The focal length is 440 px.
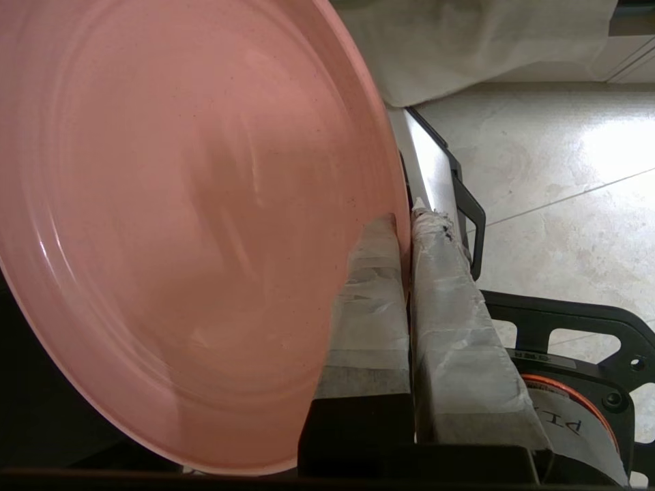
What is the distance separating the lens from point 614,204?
88.4 centimetres

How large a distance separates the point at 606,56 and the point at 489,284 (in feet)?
1.817

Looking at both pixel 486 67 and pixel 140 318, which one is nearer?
pixel 140 318

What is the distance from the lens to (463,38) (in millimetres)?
573

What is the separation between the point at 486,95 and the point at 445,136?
0.125 m

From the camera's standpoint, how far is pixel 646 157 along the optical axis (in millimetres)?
845

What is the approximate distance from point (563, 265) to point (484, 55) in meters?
0.569

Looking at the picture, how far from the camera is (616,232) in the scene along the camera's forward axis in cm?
89.3

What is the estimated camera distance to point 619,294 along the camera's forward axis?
91.4 centimetres

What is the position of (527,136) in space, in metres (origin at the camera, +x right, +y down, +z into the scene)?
(0.440, -0.240, 0.925)

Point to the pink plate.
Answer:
[168, 224]

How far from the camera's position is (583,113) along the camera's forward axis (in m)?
0.874

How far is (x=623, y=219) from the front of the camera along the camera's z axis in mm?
883

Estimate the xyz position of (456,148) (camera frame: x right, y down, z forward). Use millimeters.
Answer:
(299, -224, 984)

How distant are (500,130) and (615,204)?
29.4cm

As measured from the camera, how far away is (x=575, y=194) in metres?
0.910

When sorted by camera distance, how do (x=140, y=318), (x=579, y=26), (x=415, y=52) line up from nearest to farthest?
(x=140, y=318), (x=579, y=26), (x=415, y=52)

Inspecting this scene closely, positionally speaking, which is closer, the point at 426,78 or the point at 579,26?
the point at 579,26
